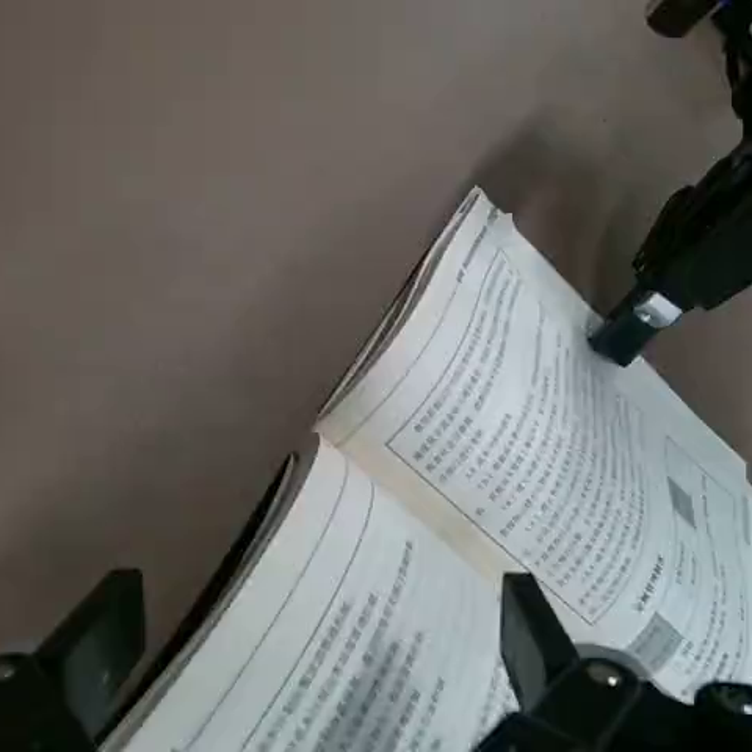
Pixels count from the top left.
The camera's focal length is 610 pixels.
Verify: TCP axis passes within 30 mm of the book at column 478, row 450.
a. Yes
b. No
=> b. No
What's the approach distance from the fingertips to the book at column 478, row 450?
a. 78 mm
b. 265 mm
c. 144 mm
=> a. 78 mm
